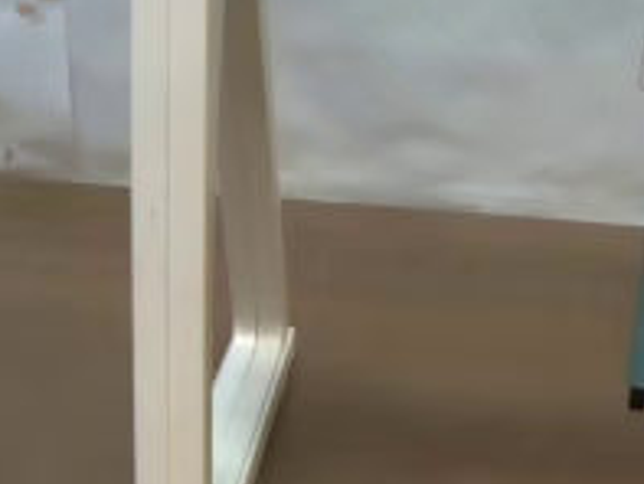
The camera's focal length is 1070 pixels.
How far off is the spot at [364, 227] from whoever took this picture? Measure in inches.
I'd say 23.3 in.
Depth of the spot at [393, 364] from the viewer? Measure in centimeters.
The spot at [393, 364] sits about 46.6 cm away.
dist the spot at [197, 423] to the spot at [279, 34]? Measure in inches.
~12.2 in
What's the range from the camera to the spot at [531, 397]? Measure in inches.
The camera is 17.4 in from the spot at [531, 397].
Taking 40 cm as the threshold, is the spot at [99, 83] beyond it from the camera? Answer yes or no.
Yes.
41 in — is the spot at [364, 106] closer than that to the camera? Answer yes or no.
Yes.
